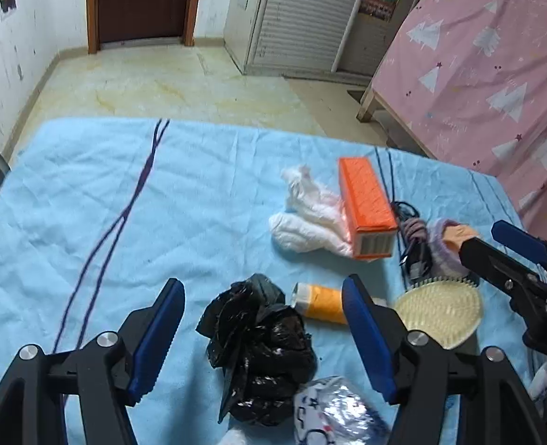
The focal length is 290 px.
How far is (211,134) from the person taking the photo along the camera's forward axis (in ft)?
0.76

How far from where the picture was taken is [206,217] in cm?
18.3

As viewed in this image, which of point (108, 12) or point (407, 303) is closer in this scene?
point (407, 303)

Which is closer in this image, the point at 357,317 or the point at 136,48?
the point at 357,317

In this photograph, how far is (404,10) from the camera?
5.748ft

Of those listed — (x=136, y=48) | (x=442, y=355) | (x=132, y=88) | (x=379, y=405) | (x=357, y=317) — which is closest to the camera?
(x=442, y=355)

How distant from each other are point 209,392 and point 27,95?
197.2cm

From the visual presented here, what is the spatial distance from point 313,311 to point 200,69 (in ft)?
6.82

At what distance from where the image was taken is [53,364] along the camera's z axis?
6.1cm

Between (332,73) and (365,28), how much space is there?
0.50 meters

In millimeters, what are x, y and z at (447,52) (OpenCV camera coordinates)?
(958, -899, 1146)

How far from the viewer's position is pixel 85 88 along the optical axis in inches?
56.11

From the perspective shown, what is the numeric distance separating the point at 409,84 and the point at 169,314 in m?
1.75

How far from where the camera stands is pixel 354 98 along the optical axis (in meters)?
2.07

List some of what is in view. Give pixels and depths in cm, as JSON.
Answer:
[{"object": "black bag", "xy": [260, 343], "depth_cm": 11.7}]

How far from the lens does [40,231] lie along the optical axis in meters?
0.14

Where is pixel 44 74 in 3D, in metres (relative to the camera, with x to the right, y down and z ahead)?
(-1.617, -1.032, 1.346)

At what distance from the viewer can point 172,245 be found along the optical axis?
16.5cm
